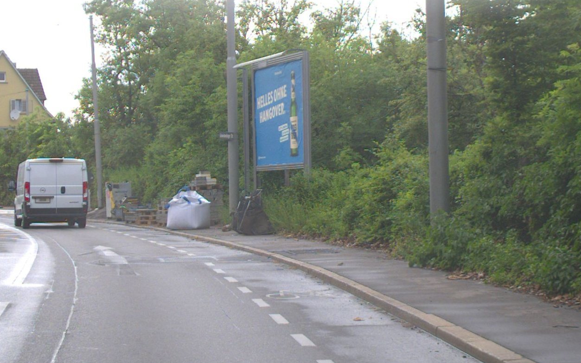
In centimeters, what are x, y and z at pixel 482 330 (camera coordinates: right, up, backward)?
(167, -129, -1394)

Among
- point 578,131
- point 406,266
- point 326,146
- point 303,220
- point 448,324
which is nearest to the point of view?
point 448,324

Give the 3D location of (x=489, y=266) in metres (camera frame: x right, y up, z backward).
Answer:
(2.44, -1.04, -19.58)

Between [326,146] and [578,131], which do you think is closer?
[578,131]

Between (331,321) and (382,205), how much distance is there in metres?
13.3

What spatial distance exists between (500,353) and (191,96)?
160 ft

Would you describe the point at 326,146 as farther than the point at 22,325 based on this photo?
Yes

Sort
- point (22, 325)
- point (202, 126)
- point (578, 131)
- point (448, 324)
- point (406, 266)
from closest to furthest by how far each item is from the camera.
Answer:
point (448, 324) < point (22, 325) < point (578, 131) < point (406, 266) < point (202, 126)

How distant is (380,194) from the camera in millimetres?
28666

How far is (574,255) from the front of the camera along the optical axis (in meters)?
16.3

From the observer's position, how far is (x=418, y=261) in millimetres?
23567

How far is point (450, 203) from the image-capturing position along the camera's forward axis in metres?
22.4

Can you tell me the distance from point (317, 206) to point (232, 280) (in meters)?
14.4

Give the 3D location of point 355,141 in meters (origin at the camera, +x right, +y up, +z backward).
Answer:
(1.65, 1.01, -40.31)

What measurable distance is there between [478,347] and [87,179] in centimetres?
3763

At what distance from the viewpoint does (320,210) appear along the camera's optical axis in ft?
111

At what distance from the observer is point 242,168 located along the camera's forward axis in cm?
4865

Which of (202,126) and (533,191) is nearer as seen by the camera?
(533,191)

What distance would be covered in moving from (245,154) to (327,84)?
9.97 ft

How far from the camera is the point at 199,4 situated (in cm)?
7313

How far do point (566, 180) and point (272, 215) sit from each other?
1940 centimetres

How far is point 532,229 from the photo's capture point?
20.1 m

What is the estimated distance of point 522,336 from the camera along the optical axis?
13.2 m
